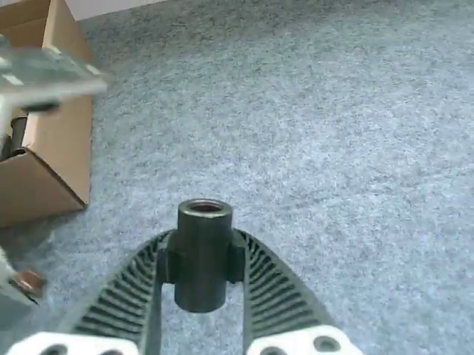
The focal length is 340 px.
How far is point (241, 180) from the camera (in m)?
0.23
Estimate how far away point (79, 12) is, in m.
0.39
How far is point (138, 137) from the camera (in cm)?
27.0
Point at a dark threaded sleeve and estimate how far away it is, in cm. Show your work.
Location: (202, 278)
Edges: (200, 199), (200, 312)
Apparent size = 312 - 199 = 113 px
Real size ≈ 3.8 cm
Distance from the camera = focal length × real size / apparent size = 340 × 3.8 / 113 = 11.4 cm
